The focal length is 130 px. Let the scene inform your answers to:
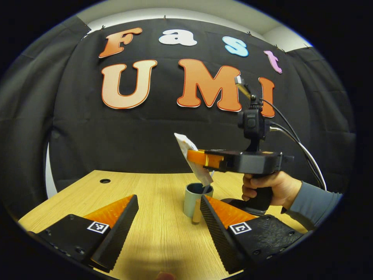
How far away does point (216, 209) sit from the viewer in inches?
4.30

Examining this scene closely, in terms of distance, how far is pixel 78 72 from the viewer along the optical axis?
0.438 m

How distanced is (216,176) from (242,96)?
1.815 feet

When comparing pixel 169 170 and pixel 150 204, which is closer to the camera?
pixel 150 204

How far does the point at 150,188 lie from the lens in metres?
0.497

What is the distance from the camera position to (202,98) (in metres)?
0.639

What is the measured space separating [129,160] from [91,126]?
324 mm

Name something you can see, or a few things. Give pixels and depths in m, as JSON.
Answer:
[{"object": "cup", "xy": [194, 198], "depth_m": 0.305}, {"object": "bench", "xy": [154, 233], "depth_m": 0.225}, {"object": "toothpaste", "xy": [202, 173], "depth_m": 0.269}]

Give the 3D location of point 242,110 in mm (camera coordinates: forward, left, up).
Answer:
(675, -344, 198)

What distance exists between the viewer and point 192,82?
0.609 meters

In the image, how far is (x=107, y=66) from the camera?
0.500 m

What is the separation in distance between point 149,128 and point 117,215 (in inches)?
22.89

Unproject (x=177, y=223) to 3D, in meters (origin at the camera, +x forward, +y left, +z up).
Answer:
(0.281, 0.015, -0.271)

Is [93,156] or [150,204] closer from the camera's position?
[150,204]

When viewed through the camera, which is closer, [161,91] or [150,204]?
[150,204]

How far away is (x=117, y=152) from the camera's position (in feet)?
2.016

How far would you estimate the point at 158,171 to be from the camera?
68.2cm

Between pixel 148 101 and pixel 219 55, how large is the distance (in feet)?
1.924
